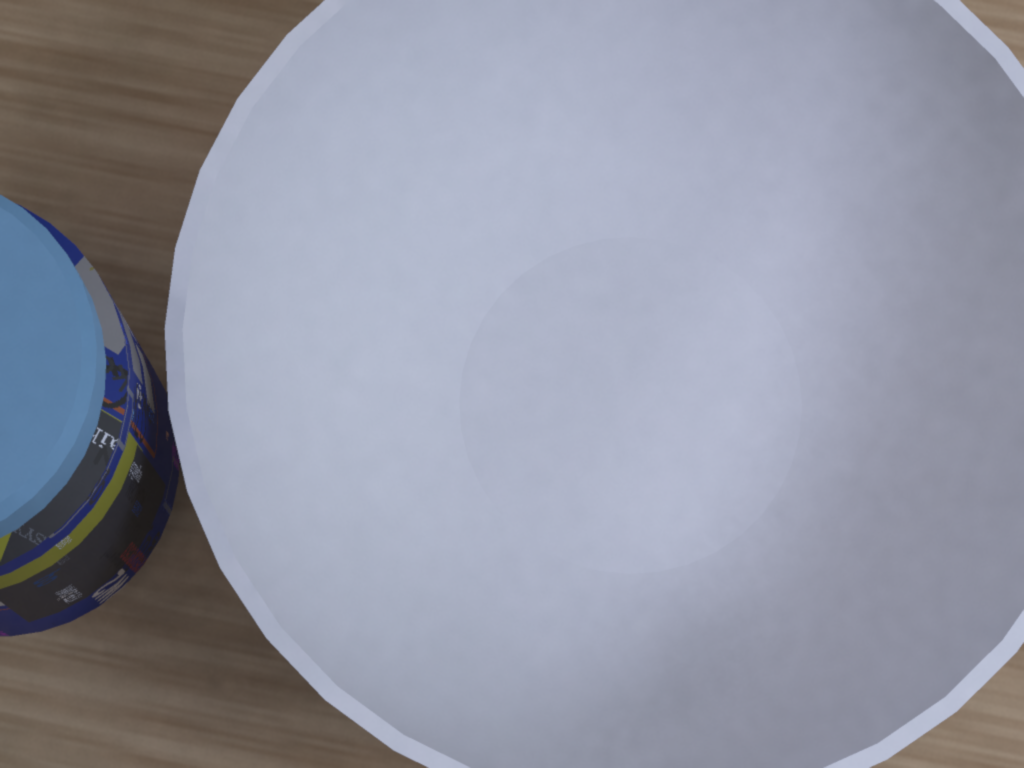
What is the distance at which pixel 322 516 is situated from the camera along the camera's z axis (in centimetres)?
54.0

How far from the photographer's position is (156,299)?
57.2 cm

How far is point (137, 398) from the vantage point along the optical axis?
1.630 ft

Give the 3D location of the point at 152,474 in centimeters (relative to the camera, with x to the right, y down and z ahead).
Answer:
(-6.3, 1.6, 52.5)

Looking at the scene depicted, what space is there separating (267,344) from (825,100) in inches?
4.39

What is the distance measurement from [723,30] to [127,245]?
0.120 m

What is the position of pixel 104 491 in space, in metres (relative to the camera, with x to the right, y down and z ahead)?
(-0.066, 0.017, 0.489)

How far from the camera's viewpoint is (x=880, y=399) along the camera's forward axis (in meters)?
0.559

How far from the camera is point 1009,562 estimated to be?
0.518 metres

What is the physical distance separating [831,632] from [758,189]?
0.086 metres

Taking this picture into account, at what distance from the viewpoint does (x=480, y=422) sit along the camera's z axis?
56.3cm

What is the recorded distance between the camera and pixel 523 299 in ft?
1.862

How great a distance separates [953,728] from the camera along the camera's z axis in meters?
0.556

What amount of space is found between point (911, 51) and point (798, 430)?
0.248ft

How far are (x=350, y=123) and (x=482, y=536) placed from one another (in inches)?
3.15

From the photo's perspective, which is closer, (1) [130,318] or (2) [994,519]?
(2) [994,519]

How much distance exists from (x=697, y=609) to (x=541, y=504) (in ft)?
0.114

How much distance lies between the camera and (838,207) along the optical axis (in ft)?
1.841

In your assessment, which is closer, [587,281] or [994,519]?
[994,519]

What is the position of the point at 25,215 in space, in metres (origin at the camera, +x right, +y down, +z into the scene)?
(-0.076, -0.026, 0.470)
